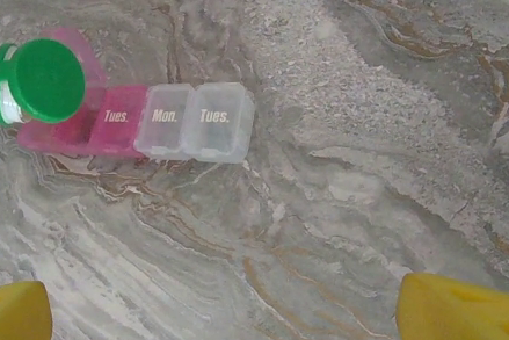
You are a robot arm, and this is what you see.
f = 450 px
- How far does the pill case seen at column 159, row 122 sit from the gripper fingertips?
a. 4.0 in
b. 6.1 in
- b
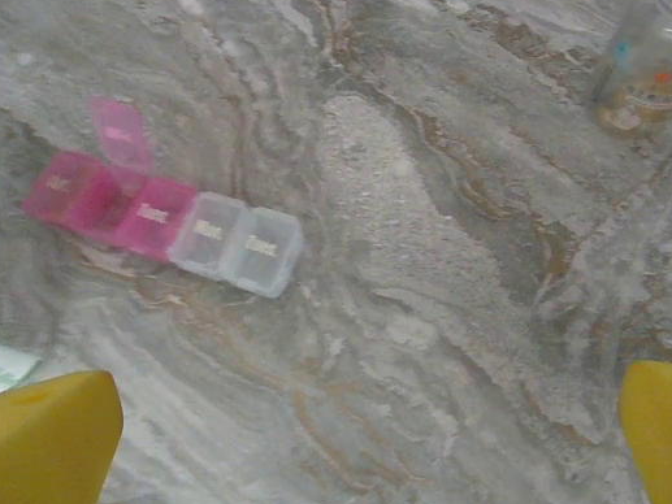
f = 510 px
- How far does the case seen at column 161, row 213 sit from the gripper fingertips?
a. 3.5 in
b. 7.5 in
- b
